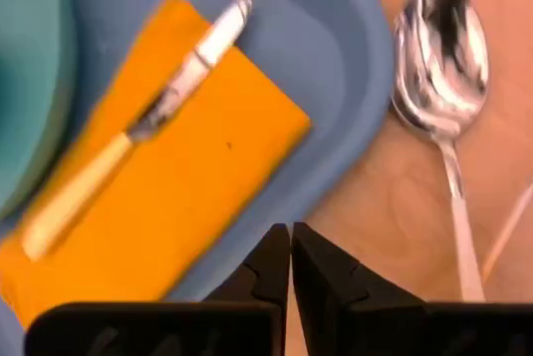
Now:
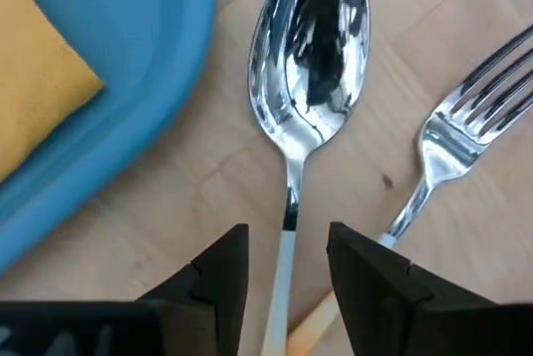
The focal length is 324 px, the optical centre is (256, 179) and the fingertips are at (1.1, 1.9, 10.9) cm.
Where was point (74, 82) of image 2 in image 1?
[294, 124]
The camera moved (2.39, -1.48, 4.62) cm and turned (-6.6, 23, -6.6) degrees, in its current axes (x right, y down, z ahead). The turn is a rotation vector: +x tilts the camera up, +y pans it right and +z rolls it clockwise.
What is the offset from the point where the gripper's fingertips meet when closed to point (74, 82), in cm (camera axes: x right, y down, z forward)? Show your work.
Same point in image 1: (294, 124)
Lens distortion: small
Corrected for the turn = (294, 124) rotated by (6.6, -23, 6.6) degrees = (169, 79)
Shift in x = 169 − 74 = 95 px
Pixels from centre = 169 − 256 = -87 px
Depth = (focal length × move right − pixels from centre × move ahead) ÷ shift = (324 × 2.39 − (-87) × 4.62) ÷ 95 = (774.36 − (-401.94)) ÷ 95 = 1176.3 ÷ 95 = 12.4 cm
Right of the camera ≈ -7.1 cm
Down from the camera ≈ -3.8 cm
Offset = (right, down, depth) − fingertips = (-7.1, -3.8, 12.4) − (1.1, 1.9, 10.9) = (-8.2, -5.7, 1.5) cm
Between the fingers? no
